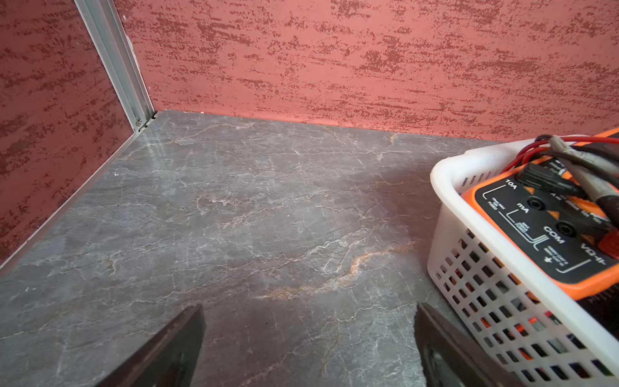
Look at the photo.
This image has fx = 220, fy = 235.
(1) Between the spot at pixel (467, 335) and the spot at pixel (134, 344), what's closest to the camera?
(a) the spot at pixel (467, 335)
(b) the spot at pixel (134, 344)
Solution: (b)
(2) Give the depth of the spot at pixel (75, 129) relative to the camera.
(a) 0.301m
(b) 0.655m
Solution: (a)
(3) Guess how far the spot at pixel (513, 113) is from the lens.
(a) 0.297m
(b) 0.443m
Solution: (b)
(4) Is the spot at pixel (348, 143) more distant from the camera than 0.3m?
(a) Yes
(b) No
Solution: (a)
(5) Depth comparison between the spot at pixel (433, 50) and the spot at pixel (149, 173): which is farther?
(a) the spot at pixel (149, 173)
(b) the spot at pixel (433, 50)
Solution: (b)
